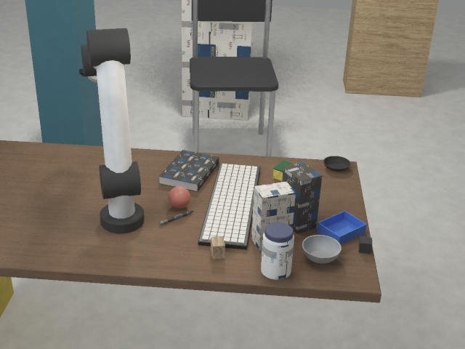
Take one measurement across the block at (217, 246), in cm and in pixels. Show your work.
Real size ≈ 5.6 cm
Opposite edges: (217, 236), (217, 258)
Size in pixels = 258 - 236 = 22 px
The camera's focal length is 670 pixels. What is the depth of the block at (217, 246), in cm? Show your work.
Distance from the camera = focal length · real size / size in pixels = 670 · 5.6 / 22 = 170.5 cm
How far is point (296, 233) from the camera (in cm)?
183.9
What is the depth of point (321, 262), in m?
1.705
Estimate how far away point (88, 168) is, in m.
2.118
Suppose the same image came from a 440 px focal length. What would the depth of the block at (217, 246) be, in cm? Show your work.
Distance from the camera = focal length · real size / size in pixels = 440 · 5.6 / 22 = 112.0 cm
